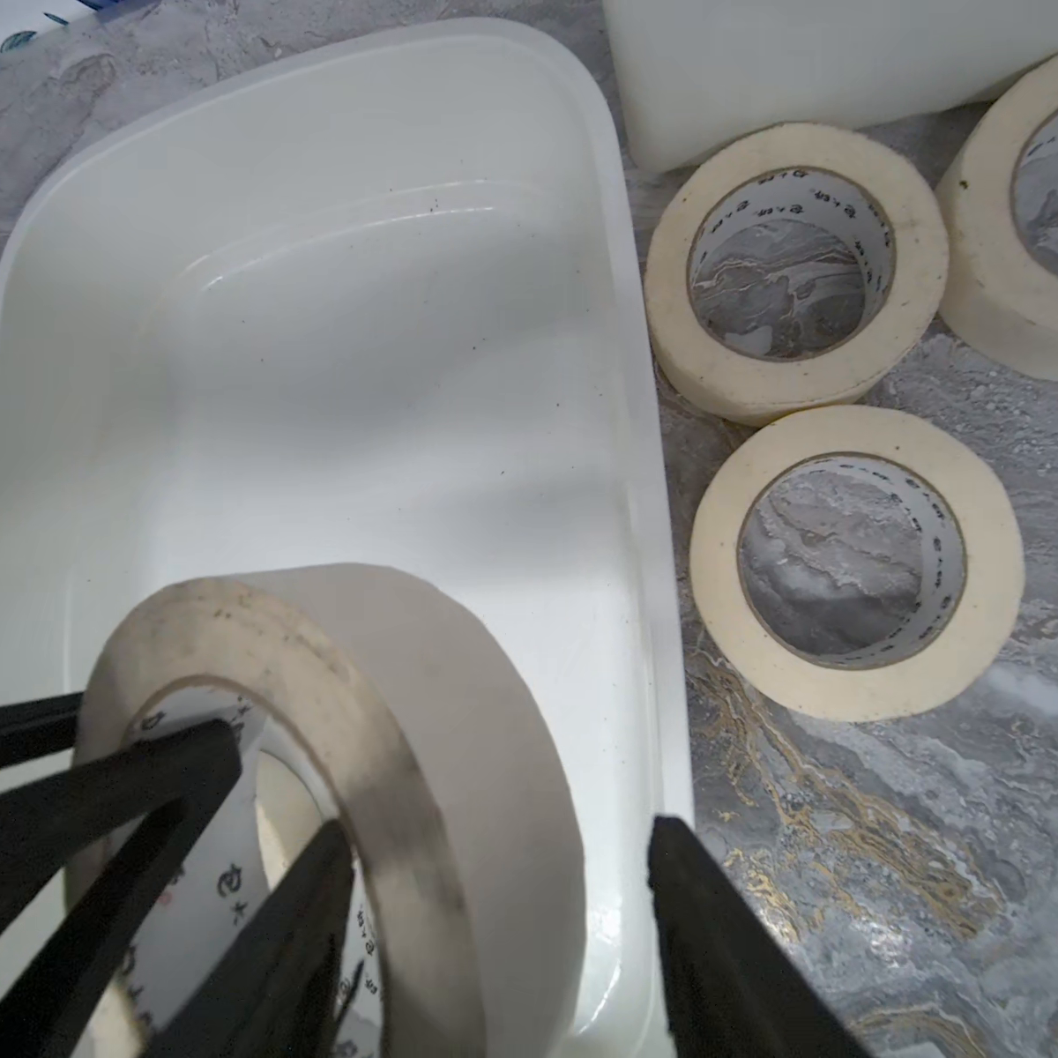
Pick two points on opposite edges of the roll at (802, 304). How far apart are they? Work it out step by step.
Real size ≈ 11.9 cm
Endpoints: (759, 132), (828, 404)
Size in the image = √((828 - 759)² + (404 - 132)²) = 281 px
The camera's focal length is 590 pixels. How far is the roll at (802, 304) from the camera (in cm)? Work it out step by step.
Distance from the camera = focal length × real size / size in the image = 590 × 11.9 / 281 = 25.0 cm
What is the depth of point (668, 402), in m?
0.298
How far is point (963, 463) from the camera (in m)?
0.228
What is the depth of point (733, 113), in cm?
25.9
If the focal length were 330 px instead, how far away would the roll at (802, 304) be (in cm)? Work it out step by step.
Distance from the camera = focal length × real size / size in the image = 330 × 11.9 / 281 = 14.0 cm
